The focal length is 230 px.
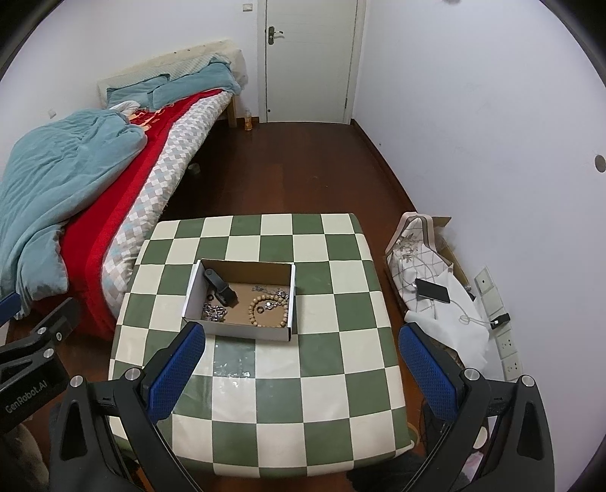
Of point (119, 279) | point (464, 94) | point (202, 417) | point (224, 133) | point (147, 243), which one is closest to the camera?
point (202, 417)

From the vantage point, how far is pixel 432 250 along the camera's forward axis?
0.877m

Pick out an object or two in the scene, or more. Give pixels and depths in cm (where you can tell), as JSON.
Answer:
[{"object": "closed door", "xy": [311, 61], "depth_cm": 157.1}, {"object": "white bag", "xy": [420, 265], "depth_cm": 82.1}, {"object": "wooden bead bracelet", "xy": [267, 312]}, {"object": "green-and-white checkered table", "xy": [333, 378], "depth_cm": 35.7}, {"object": "shallow cardboard box", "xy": [193, 287], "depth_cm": 37.5}, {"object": "phone", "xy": [432, 289], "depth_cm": 74.7}]

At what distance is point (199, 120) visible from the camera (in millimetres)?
1039

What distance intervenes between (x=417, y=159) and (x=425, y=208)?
11.47 inches

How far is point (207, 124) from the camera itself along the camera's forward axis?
109.6 cm

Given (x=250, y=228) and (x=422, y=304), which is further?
(x=422, y=304)

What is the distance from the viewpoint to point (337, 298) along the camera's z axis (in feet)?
1.489

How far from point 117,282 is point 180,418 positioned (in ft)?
1.181

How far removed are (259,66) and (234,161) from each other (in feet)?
3.404

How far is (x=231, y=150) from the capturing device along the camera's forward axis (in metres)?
1.696

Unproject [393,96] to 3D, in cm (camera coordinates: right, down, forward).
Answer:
(62.5, -109.4, 121.8)

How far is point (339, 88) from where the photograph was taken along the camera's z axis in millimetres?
1816

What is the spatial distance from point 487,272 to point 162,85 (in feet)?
8.433

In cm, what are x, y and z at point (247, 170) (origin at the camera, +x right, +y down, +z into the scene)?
(-37.5, -60.1, 150.3)

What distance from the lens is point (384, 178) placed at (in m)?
1.552

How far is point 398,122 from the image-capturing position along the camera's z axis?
1.243 m

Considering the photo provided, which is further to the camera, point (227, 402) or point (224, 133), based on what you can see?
point (224, 133)
